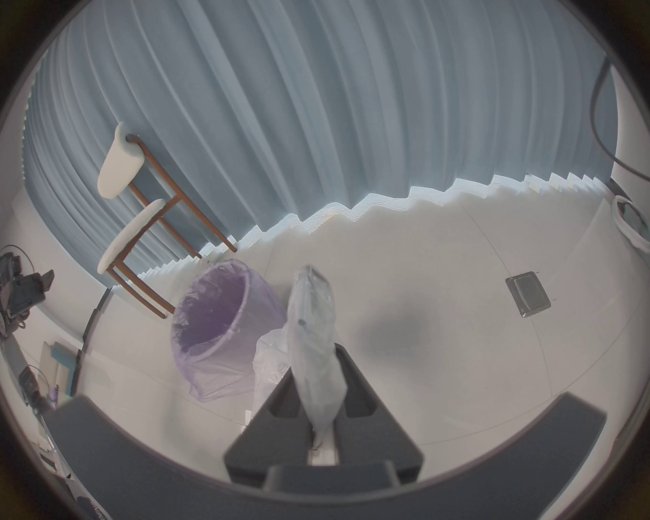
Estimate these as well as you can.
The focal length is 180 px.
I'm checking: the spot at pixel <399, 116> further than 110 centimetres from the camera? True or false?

false

